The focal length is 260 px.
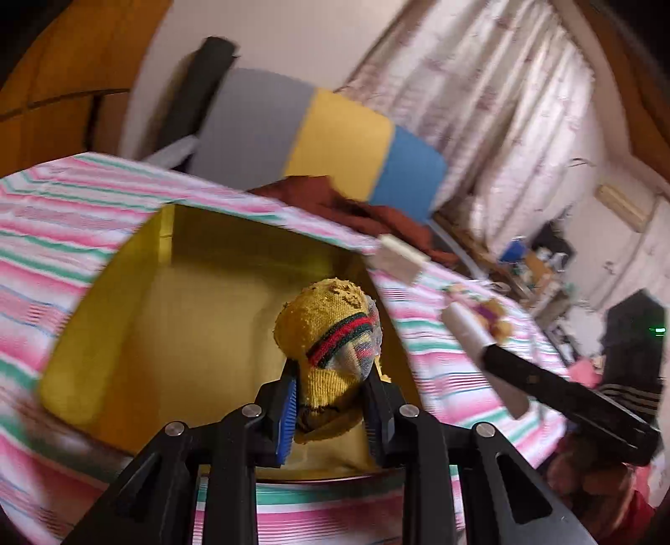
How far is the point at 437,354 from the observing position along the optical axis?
33.4 cm

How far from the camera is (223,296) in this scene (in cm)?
25.4

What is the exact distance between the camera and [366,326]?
0.105 metres

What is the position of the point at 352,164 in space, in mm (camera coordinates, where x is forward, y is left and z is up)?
(962, -98, 529)

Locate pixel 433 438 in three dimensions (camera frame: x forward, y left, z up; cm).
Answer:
(6.4, -3.2, -4.4)

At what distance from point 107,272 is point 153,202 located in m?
0.235

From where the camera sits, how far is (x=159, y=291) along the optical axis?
21.6 cm

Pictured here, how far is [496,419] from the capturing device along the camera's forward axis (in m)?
0.274

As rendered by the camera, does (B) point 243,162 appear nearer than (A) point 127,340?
No

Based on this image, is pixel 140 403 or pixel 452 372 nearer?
pixel 140 403

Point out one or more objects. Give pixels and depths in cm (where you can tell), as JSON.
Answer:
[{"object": "yellow box", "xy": [168, 319], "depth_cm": 20.1}, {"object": "striped table", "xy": [50, 235]}, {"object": "rolled yellow sock", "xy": [330, 336], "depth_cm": 10.1}]

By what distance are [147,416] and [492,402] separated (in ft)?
1.354

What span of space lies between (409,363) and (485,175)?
5.029 ft

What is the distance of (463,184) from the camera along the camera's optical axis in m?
1.306

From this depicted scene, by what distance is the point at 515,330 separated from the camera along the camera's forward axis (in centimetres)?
60.4

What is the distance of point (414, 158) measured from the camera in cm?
103.3

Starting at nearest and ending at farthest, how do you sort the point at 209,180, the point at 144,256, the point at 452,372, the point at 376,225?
the point at 144,256 → the point at 452,372 → the point at 376,225 → the point at 209,180

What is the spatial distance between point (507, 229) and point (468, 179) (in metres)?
0.604
